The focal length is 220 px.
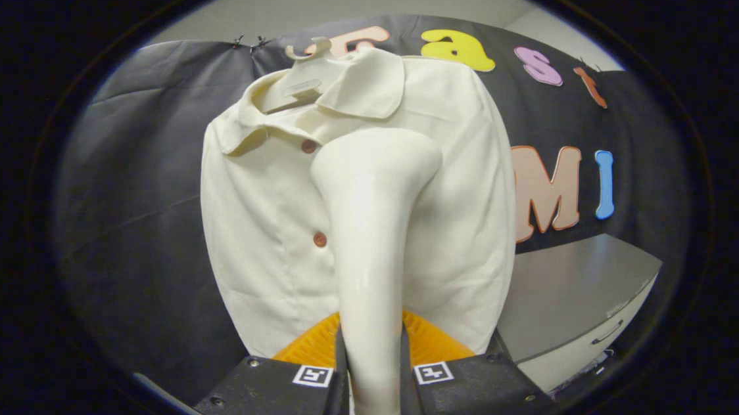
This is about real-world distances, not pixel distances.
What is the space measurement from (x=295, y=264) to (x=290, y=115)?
0.185 metres

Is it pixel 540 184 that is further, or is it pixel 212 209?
pixel 540 184

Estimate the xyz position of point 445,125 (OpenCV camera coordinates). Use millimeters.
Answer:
(68, -88, 176)

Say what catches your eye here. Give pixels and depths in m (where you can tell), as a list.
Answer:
- glossy cream plastic garment steamer (371, 242)
- cream buttoned shirt (265, 229): 0.219 m

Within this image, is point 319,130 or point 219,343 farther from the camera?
point 219,343

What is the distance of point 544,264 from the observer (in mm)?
350

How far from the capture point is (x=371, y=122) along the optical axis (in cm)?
18.9

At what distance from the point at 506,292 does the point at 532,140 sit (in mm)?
554

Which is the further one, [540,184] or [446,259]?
[540,184]

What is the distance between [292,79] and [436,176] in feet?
0.773

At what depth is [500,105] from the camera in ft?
1.546

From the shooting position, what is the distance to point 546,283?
11.20 inches

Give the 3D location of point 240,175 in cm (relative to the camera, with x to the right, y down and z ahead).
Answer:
(-15.3, -4.7, 22.2)

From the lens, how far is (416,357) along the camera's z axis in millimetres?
69

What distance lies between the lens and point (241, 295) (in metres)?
0.231

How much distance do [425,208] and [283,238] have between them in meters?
0.148

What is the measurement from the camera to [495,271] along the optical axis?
17.2 centimetres

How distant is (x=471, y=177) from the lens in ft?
0.567
